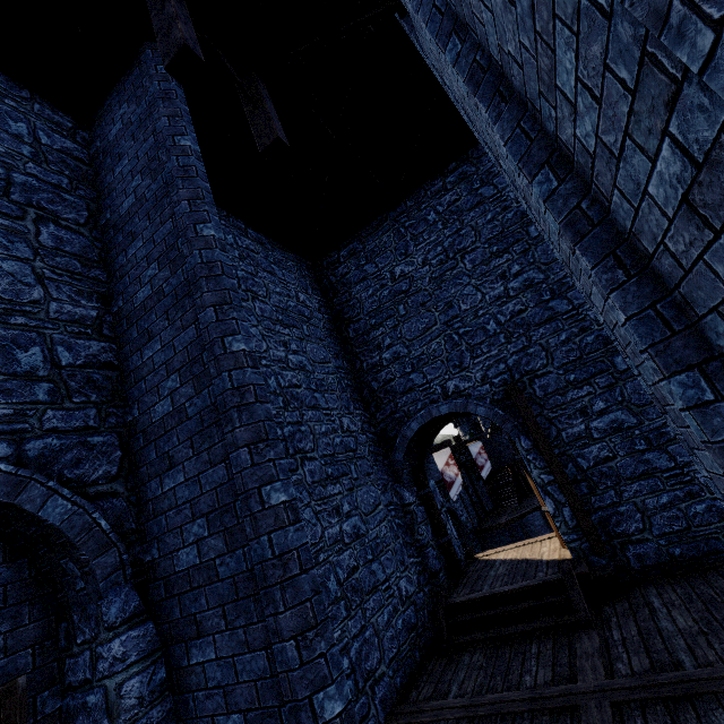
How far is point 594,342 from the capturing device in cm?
741

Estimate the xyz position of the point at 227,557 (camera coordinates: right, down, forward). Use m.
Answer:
(-1.16, 1.68, 3.12)

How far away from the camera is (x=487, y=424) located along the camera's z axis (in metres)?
38.8

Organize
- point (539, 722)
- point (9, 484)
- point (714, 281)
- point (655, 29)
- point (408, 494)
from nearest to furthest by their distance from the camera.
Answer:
point (655, 29) → point (714, 281) → point (9, 484) → point (539, 722) → point (408, 494)

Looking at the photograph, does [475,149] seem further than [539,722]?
Yes

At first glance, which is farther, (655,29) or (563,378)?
(563,378)

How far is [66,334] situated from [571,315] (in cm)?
860

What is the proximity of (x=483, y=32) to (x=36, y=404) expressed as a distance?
16.1ft

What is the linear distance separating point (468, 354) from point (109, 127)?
7868 mm

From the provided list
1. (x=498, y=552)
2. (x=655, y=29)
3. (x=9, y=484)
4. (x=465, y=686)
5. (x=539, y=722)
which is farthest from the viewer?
(x=498, y=552)

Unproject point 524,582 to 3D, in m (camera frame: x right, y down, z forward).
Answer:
(3.02, 4.10, 6.74)

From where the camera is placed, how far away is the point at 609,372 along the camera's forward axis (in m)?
7.21

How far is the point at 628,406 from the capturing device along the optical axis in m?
6.98

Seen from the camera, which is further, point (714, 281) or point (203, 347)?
point (203, 347)

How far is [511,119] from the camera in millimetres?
2516

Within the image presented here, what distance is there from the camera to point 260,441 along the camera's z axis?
3260 millimetres

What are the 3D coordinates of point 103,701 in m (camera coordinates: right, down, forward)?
(-2.13, 2.80, 2.98)

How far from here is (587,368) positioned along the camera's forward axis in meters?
7.40

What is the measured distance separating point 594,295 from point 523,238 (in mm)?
5820

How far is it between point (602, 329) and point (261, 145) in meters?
7.12

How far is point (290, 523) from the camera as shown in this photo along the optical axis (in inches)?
119

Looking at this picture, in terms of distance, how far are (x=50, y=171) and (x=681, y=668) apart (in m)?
9.98

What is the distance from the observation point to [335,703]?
8.55ft
